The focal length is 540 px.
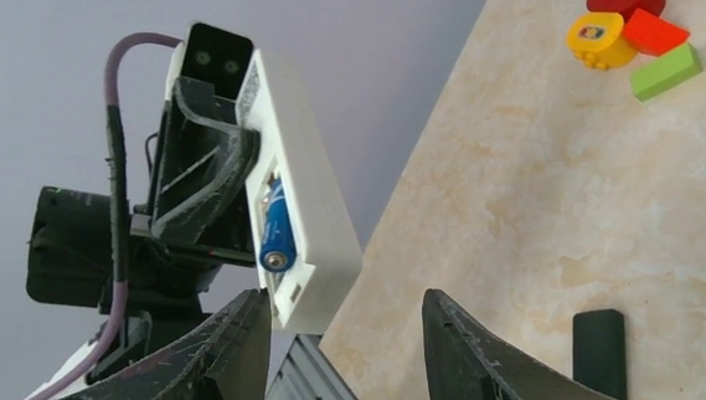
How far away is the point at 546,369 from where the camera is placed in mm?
90

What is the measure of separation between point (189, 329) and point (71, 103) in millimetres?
384

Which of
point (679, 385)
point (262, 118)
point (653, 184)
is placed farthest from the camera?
point (653, 184)

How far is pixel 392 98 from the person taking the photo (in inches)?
30.40

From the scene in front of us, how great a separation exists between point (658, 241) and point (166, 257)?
35.5 cm

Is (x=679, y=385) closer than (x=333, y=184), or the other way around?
(x=333, y=184)

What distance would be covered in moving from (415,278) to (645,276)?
0.272 m

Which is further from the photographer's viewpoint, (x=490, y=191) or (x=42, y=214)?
(x=490, y=191)

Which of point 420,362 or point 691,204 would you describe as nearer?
point 691,204

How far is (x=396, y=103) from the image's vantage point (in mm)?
776

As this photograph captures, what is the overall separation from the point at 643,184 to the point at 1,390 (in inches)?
29.24

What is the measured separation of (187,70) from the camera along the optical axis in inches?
13.22

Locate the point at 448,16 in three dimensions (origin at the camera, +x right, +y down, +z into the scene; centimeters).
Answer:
(13.7, -26.1, 77.6)

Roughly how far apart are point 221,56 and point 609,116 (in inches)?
13.62

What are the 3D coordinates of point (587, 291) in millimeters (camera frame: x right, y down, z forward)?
(192, 75, 433)

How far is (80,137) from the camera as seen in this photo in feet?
2.046

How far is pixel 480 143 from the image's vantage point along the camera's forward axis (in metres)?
0.622

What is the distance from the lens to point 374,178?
789 millimetres

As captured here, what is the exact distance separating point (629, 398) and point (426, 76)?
530mm

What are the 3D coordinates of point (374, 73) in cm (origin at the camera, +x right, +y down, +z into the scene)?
(2.9, -17.4, 75.2)

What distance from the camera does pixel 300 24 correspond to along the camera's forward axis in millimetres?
697

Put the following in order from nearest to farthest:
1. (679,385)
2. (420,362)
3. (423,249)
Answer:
(679,385)
(420,362)
(423,249)

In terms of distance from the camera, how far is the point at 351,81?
74.1 centimetres
